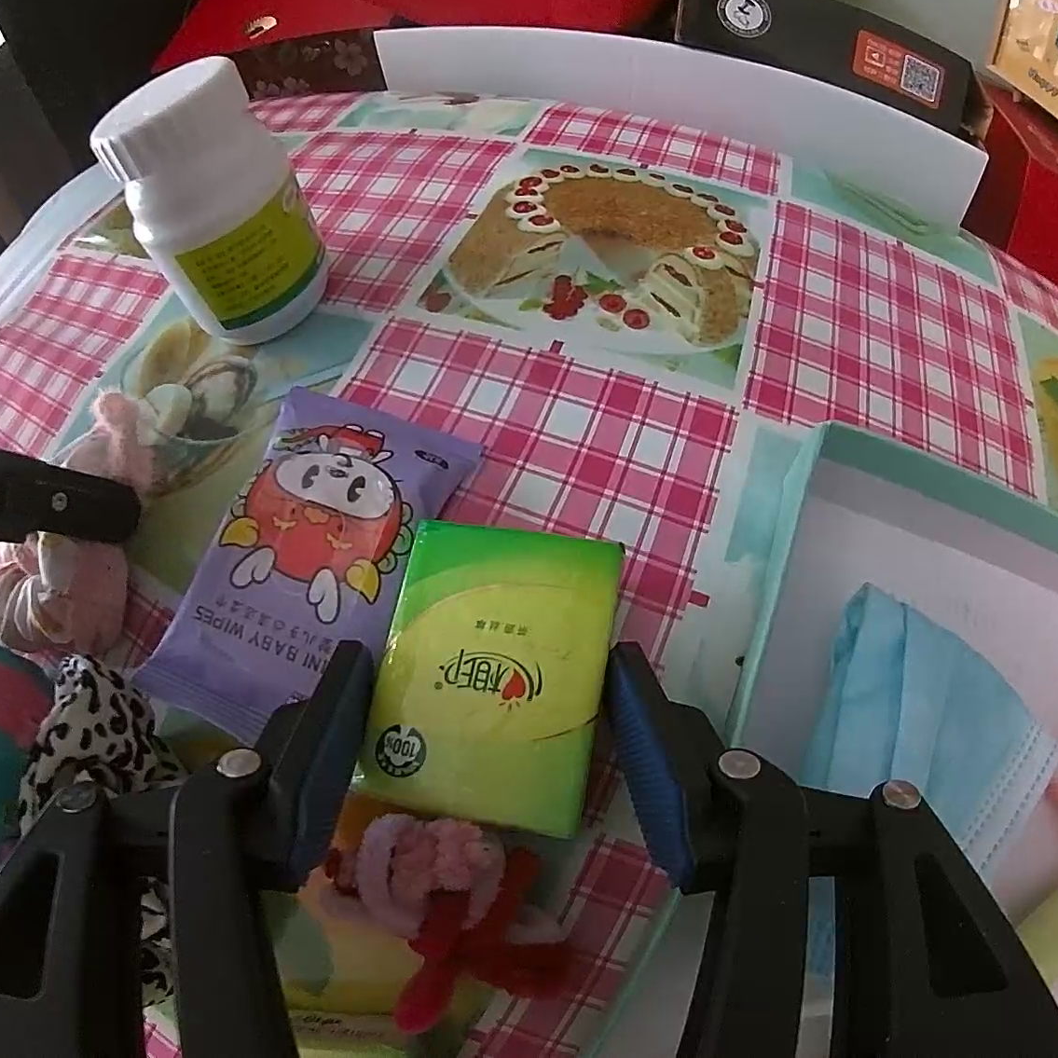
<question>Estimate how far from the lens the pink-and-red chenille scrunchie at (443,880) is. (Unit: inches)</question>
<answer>3.6</answer>
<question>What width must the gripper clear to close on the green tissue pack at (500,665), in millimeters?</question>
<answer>45</answer>
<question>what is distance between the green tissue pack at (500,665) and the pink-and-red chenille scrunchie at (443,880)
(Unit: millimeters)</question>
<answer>45</answer>
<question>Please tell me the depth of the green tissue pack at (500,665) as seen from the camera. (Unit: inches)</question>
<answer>4.3</answer>
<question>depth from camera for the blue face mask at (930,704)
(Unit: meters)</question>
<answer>0.089</answer>
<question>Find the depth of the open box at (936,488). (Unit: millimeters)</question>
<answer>116</answer>
